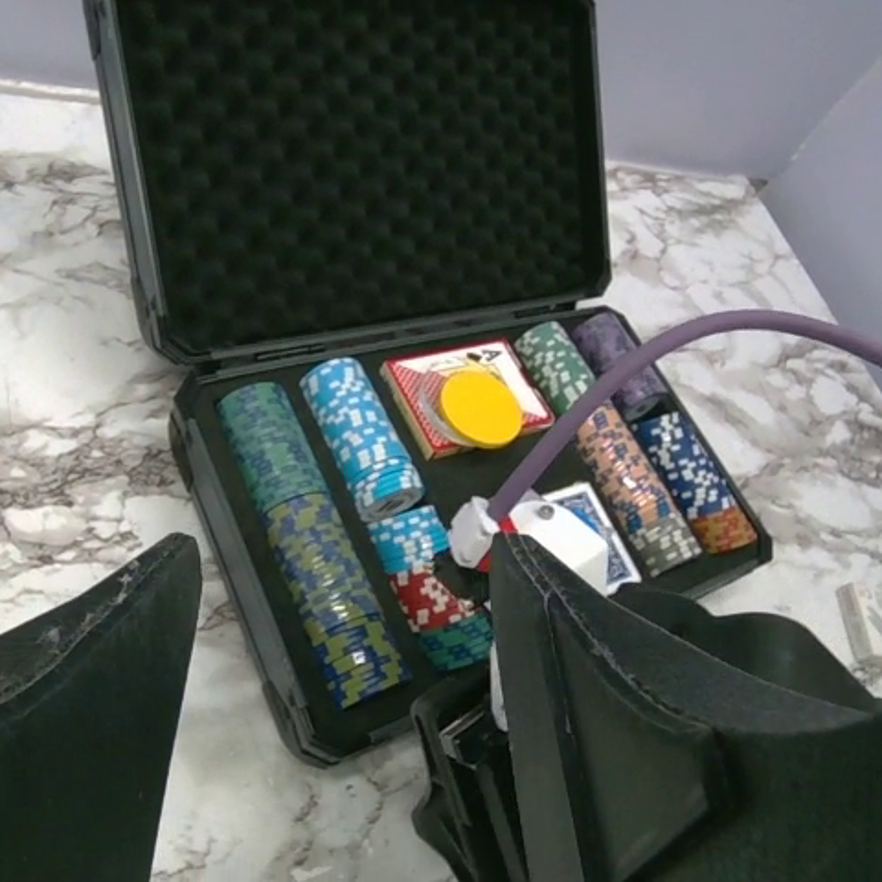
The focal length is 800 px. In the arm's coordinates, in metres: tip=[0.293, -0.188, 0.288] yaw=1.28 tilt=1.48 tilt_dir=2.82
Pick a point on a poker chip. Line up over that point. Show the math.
Poker chip: pixel (383, 478)
Spot straight below the gripper: (166, 815)
Gap right in the picture ~ 0.079 m
Gap up in the picture ~ 0.153 m
Picture right, in the arm's axes = (cos(yaw), sin(yaw)) = (cos(1.28), sin(1.28)) = (0.287, 0.958)
Picture up, in the arm's axes = (-sin(yaw), cos(yaw)) = (-0.958, 0.287)
Move = gap right * picture right + gap up * picture up = 0.079 * (0.287, 0.958) + 0.153 * (-0.958, 0.287) = (-0.124, 0.120) m
Goal = tip + move = (0.293, -0.188) + (-0.124, 0.120) = (0.169, -0.068) m
Distance to move = sqrt((-0.124)**2 + 0.120**2) = 0.173 m
Lined up already (within 0.02 m)? 0.173 >= 0.02, so no
